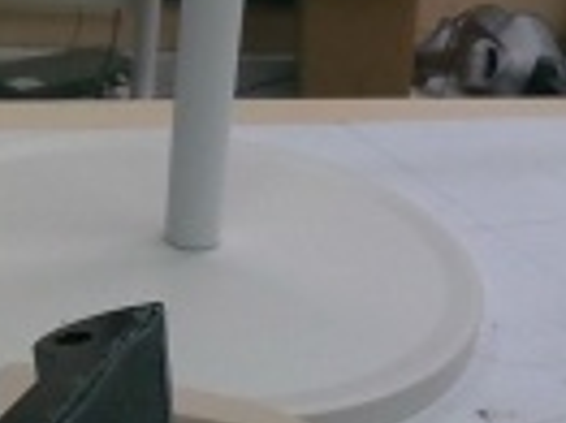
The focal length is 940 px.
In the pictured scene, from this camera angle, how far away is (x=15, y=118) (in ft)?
1.522

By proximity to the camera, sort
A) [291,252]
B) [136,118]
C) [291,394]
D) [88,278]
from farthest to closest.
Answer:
[136,118] > [291,252] > [88,278] > [291,394]

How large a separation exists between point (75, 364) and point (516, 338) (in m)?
0.266

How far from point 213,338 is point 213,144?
0.069 m

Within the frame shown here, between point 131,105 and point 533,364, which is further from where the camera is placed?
point 131,105

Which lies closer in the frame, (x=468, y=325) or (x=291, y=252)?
(x=468, y=325)

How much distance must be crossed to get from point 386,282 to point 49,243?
11.6 centimetres

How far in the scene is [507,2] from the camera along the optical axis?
327.1cm

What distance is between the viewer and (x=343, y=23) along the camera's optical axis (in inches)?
95.16

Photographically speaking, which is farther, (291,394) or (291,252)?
(291,252)

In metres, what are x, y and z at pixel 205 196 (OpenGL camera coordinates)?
(-0.025, 0.004, -0.330)

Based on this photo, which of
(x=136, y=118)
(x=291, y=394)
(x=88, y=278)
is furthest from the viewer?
(x=136, y=118)

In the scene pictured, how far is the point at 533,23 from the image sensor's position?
2727mm

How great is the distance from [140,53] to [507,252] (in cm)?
183.0

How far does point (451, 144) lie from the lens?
0.517 m

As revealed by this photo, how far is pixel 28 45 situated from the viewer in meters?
2.631

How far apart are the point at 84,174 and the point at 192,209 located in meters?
0.074

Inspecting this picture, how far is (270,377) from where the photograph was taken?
0.272 meters

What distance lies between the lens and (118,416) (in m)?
0.089

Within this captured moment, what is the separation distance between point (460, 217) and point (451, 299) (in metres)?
0.102

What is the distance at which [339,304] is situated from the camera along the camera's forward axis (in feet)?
1.038

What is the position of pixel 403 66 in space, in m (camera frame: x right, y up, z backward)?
(0.322, 0.374, -2.490)

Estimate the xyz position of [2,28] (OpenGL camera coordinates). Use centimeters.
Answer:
(-70.7, 46.1, -260.1)
